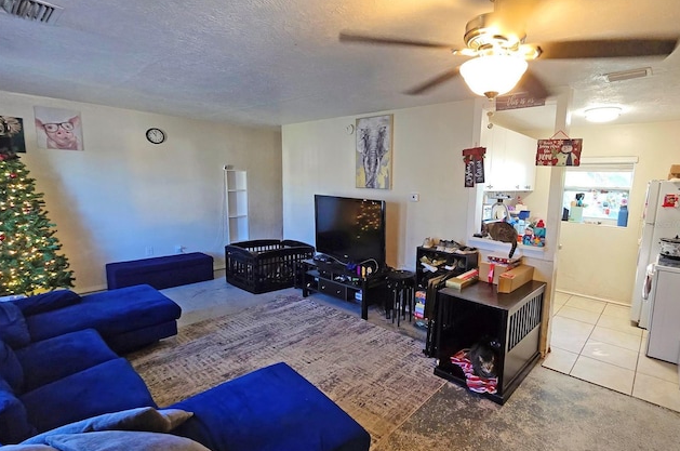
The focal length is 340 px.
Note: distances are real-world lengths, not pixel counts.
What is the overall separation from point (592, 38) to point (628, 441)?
240 cm

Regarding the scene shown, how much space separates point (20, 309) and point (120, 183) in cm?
250

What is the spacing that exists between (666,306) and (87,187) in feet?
21.0

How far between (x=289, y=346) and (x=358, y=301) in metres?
1.17

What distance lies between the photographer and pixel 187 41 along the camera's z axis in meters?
2.08

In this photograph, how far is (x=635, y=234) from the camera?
13.7ft

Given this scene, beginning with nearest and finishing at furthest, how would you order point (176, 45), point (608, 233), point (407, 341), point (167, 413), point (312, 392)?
1. point (167, 413)
2. point (312, 392)
3. point (176, 45)
4. point (407, 341)
5. point (608, 233)

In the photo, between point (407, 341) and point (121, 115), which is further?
point (121, 115)

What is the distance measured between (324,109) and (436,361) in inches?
119

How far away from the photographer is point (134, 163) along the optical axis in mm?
4677

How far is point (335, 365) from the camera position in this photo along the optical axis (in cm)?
283

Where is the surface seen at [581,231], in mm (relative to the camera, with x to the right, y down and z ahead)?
(3322, 89, 4589)

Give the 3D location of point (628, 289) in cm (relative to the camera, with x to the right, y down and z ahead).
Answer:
(372, 82, 429)

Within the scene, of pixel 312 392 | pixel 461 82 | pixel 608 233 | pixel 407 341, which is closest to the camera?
pixel 312 392

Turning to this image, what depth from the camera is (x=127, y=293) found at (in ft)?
10.7

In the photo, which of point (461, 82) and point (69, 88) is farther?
point (69, 88)

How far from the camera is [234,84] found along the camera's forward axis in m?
3.03

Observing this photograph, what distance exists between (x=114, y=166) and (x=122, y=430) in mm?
4329

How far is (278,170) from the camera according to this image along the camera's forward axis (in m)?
6.37

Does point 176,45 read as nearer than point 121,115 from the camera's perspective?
Yes

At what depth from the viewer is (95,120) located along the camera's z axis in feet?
14.1

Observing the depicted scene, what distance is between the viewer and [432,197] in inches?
147

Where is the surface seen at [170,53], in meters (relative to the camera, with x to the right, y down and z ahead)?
(-1.16, -1.18, 2.30)
